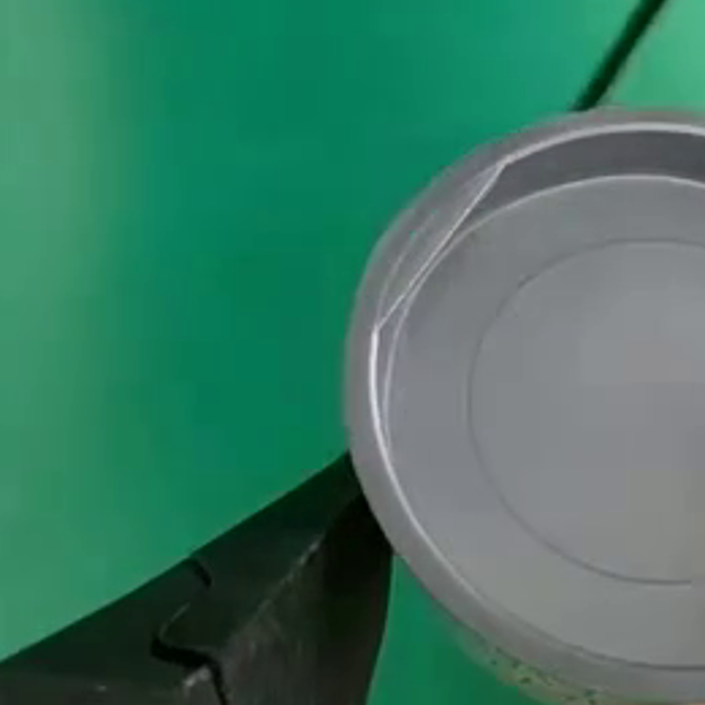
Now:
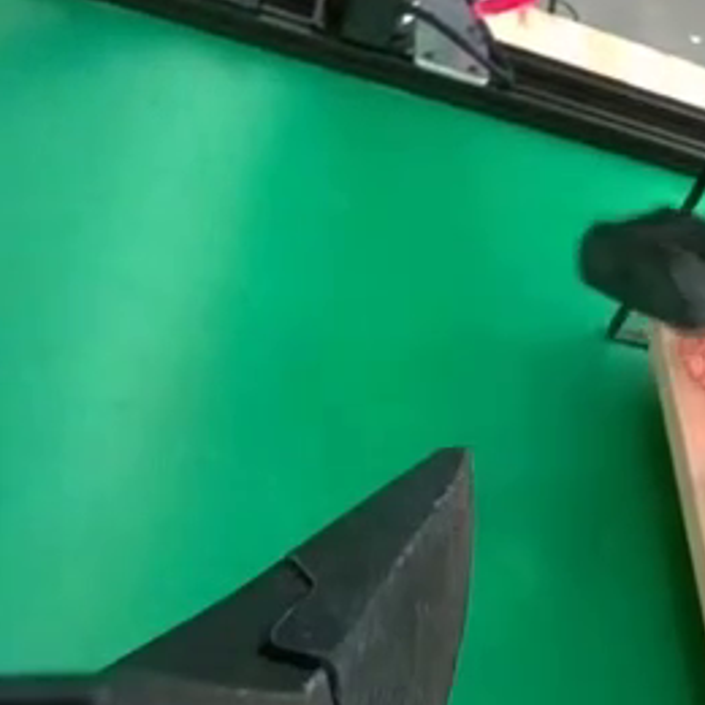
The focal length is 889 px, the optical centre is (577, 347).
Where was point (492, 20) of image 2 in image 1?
out of view
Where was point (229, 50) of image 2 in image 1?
out of view
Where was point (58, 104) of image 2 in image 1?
out of view
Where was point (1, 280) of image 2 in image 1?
out of view
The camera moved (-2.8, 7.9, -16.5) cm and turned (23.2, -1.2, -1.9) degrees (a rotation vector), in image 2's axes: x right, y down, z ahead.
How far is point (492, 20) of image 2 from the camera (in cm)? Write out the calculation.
Match in image 1: out of view, so can't triangulate
Depth ≈ 68.3 cm
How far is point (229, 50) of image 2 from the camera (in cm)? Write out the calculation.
Match in image 1: out of view, so can't triangulate
Depth ≈ 54.3 cm
